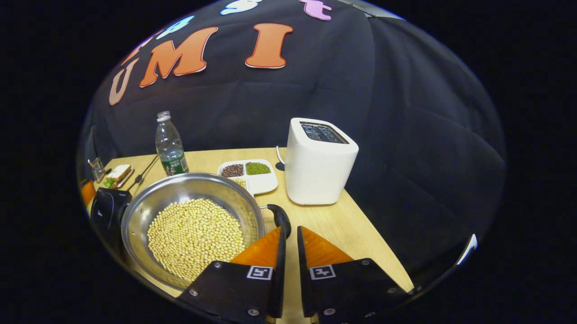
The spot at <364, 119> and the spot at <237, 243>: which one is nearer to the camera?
The spot at <237, 243>.
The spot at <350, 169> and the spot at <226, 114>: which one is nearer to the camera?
The spot at <350, 169>.
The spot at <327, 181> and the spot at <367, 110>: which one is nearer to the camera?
The spot at <327, 181>.
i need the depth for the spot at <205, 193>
~243 mm.
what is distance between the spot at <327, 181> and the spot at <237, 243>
~203 mm.
